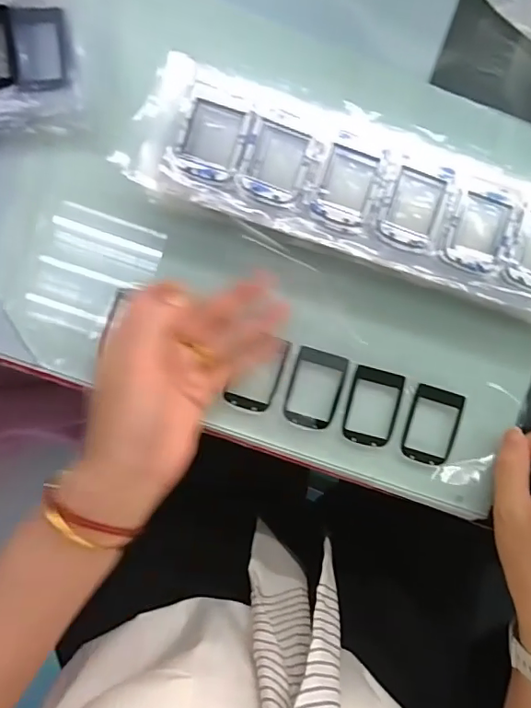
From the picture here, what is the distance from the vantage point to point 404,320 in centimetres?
34.3

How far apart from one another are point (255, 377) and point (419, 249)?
0.132m

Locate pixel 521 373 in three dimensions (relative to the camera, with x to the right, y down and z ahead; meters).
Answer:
(0.179, 0.013, 0.348)

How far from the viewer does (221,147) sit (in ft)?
1.031

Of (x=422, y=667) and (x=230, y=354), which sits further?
(x=422, y=667)

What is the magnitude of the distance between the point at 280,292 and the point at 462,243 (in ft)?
0.376

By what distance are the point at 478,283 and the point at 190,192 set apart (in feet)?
0.581

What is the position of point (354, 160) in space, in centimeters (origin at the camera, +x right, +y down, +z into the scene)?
(5.4, -11.3, 31.1)

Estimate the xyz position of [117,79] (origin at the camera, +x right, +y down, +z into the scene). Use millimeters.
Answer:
(-93, -175, 359)

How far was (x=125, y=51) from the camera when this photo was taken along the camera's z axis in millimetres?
360

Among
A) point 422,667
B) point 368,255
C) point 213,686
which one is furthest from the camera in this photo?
point 422,667

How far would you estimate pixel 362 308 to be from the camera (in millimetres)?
343

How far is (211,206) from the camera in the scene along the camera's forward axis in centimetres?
31.2

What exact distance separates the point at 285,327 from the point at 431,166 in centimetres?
13.0

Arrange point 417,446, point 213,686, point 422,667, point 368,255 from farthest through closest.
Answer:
point 422,667
point 417,446
point 368,255
point 213,686

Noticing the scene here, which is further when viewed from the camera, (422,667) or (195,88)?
(422,667)

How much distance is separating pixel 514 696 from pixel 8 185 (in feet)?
1.610

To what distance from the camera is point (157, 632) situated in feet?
1.175

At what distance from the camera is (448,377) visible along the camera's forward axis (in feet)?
1.132

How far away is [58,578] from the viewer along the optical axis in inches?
13.06

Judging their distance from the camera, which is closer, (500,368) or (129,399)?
(129,399)

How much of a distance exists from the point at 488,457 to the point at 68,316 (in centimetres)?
30.1

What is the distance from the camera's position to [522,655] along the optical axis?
1.036 feet
